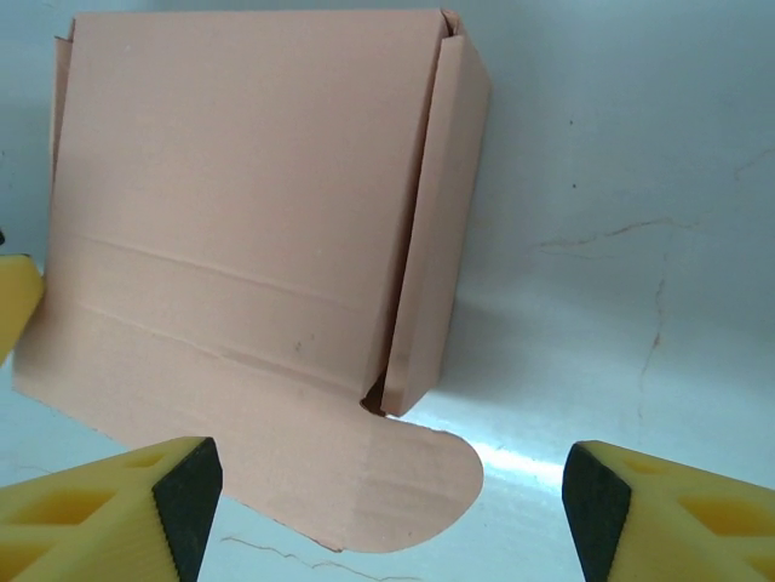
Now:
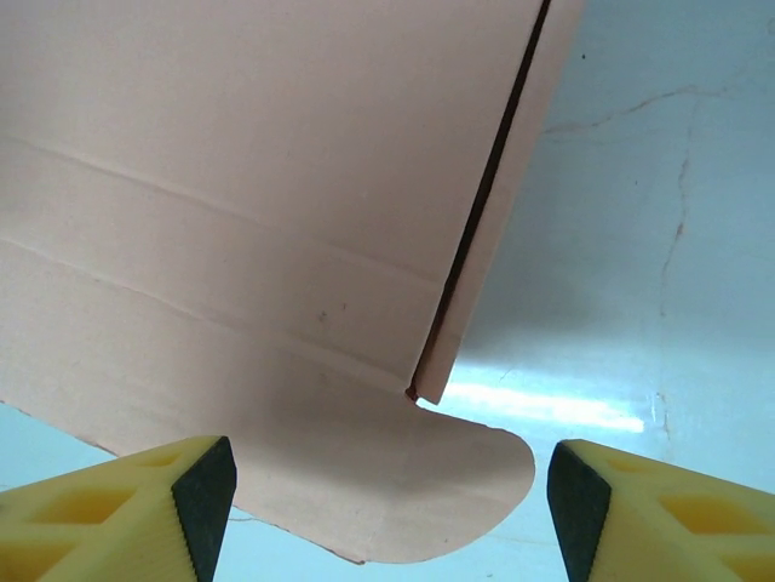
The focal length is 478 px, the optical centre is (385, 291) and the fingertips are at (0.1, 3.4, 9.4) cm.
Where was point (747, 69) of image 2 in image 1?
[716, 209]
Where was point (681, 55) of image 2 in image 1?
[657, 192]
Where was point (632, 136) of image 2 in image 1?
[615, 255]
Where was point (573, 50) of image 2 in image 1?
[562, 179]
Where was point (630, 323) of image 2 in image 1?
[610, 418]
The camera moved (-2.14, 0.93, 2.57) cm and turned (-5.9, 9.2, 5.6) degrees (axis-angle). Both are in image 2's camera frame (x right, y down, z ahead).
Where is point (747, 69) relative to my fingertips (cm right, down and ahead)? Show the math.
Same point in image 1: (716, 209)
Lens distortion: small
With the camera's turn undone = (716, 209) rotated by (5.9, -9.2, -5.6) degrees = (609, 140)
Parallax in x = 609 - 747 = -138 px
Pixels from centre = 609 - 385 = 224 px
Depth = (focal length * move right - pixels from centre * move ahead) / parallax = (478 * (-2.14) - 224 * 2.57) / (-138) = (-1022.92 - 575.68) / (-138) = -1598.6 / (-138) = 11.6 cm
Right of the camera = (x - centre x) * depth / focal length = (747 - 385) * 11.6 / 478 = 8.8 cm
Down from the camera = (y - centre y) * depth / focal length = (69 - 291) * 11.6 / 478 = -5.4 cm
From the fingertips = (right, down, depth) - fingertips = (8.8, -5.4, 11.6) - (0.1, 3.4, 9.4) = (8.7, -8.8, 2.2) cm
Between the fingers? no
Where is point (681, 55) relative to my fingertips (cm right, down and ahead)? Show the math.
Same point in image 1: (657, 192)
Lens distortion: small
With the camera's turn undone = (657, 192) rotated by (5.9, -9.2, -5.6) degrees = (557, 127)
Parallax in x = 557 - 681 = -124 px
Pixels from centre = 557 - 385 = 172 px
Depth = (focal length * move right - pixels from centre * move ahead) / parallax = (478 * (-2.14) - 172 * 2.57) / (-124) = (-1022.92 - 442.04) / (-124) = -1464.96 / (-124) = 11.8 cm
Right of the camera = (x - centre x) * depth / focal length = (681 - 385) * 11.8 / 478 = 7.3 cm
Down from the camera = (y - centre y) * depth / focal length = (55 - 291) * 11.8 / 478 = -5.8 cm
From the fingertips = (right, down, depth) - fingertips = (7.3, -5.8, 11.8) - (0.1, 3.4, 9.4) = (7.2, -9.2, 2.4) cm
Between the fingers? no
